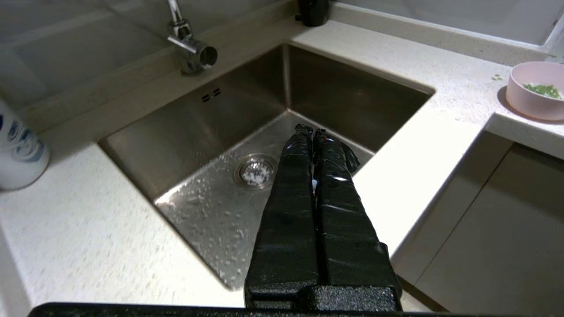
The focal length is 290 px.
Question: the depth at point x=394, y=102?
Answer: 0.612 meters.

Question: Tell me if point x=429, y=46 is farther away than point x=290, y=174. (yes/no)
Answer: Yes.

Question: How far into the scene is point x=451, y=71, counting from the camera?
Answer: 0.570 meters.

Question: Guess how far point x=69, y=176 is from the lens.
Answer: 0.444 meters.

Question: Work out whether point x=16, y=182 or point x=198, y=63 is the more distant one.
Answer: Point x=198, y=63.

